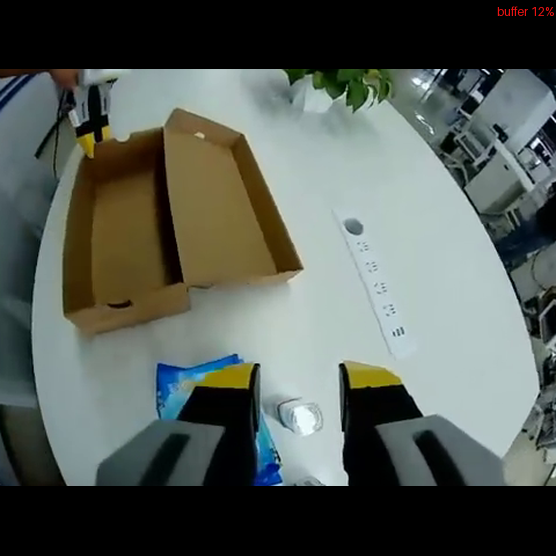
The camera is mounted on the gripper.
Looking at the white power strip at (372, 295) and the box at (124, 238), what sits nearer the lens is the box.
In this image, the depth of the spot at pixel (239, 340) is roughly 12.3 inches.
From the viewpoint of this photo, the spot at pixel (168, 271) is 12.7 inches away.
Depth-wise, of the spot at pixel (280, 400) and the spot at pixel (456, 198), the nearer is the spot at pixel (280, 400).
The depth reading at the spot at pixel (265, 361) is 12.2 inches.
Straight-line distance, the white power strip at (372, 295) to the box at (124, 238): 16.3 inches.
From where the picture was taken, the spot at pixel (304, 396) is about 11.8 inches away.
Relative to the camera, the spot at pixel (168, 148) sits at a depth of 12.1 inches.
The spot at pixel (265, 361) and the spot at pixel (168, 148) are 13.4 inches apart.
